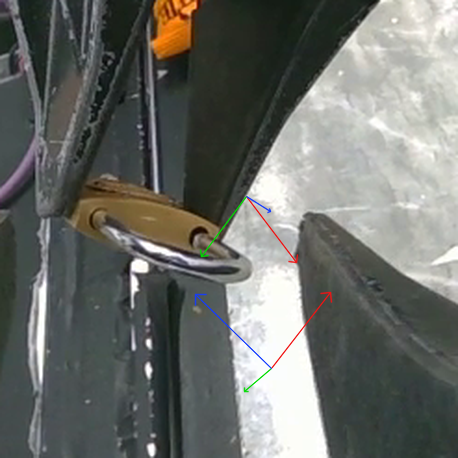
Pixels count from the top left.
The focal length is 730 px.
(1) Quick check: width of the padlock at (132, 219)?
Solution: 15 mm
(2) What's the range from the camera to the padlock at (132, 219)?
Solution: 172 mm
